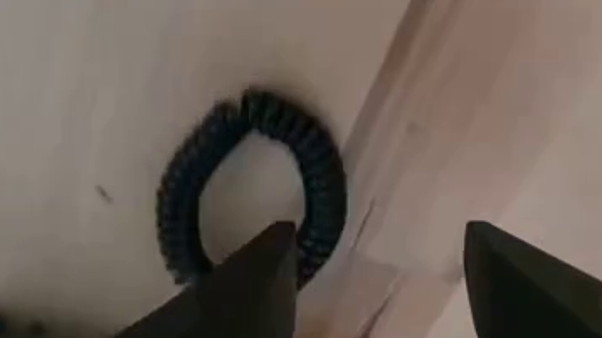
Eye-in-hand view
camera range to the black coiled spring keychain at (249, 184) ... 14.1 centimetres
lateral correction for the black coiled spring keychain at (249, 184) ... left
